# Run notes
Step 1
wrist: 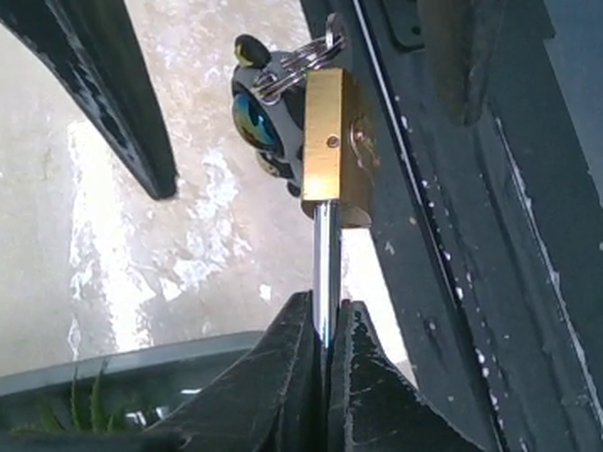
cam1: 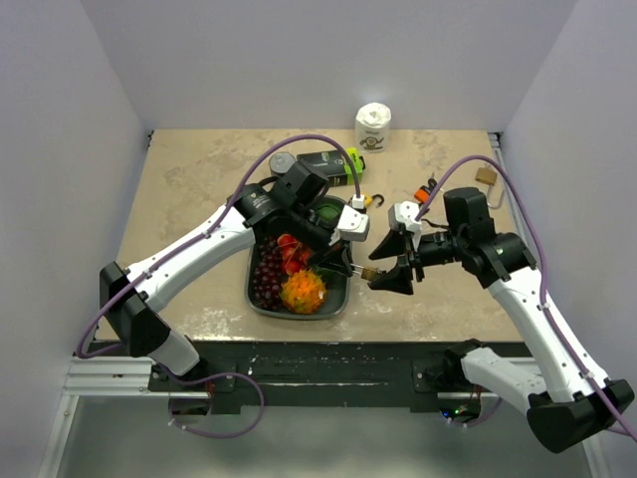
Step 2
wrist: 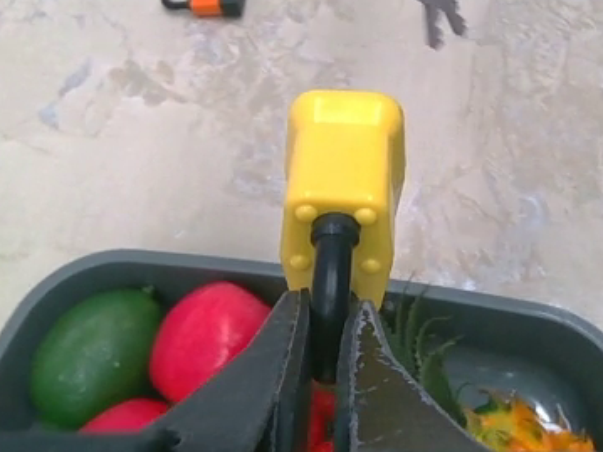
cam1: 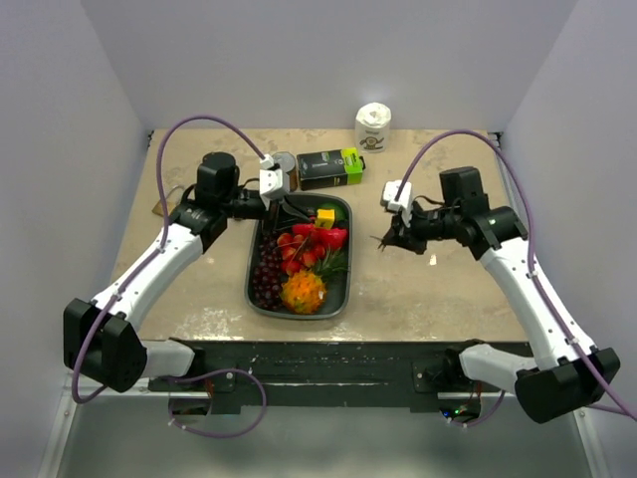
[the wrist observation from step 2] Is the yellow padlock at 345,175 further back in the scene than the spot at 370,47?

no

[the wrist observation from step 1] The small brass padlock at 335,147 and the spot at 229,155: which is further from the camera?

spot at 229,155

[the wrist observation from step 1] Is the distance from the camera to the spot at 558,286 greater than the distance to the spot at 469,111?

yes

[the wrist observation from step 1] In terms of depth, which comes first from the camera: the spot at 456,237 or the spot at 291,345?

spot at 291,345

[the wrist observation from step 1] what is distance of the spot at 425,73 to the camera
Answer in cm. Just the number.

42.4

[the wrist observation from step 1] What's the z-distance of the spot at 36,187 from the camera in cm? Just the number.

39.6

